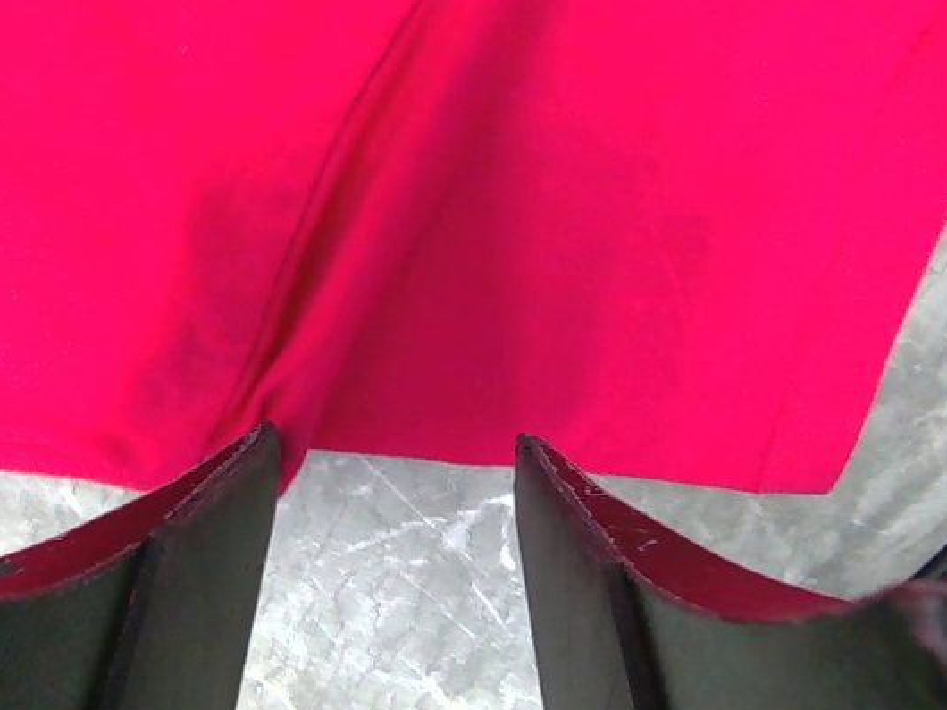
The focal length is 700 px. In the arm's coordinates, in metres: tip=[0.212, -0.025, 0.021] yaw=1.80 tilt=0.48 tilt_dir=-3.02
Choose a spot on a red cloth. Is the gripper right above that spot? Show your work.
Red cloth: pixel (435, 195)
Going straight down, the gripper lands at: (394, 417)
Offset right in the picture: about 0.009 m
Offset up in the picture: about 0.050 m
Picture right, in the arm's axes = (cos(yaw), sin(yaw)) = (cos(1.80), sin(1.80)) = (-0.227, 0.974)
Picture up, in the arm's axes = (-sin(yaw), cos(yaw)) = (-0.974, -0.227)
Move = offset right * picture right + offset up * picture up = 0.009 * (-0.227, 0.974) + 0.050 * (-0.974, -0.227) = (-0.051, -0.003) m
New position = tip + move = (0.212, -0.025) + (-0.051, -0.003) = (0.161, -0.028) m
Distance to move = sqrt((-0.051)^2 + (-0.003)^2) = 0.051 m
Lined up (within 0.02 m)? 0.051 >= 0.02, so no
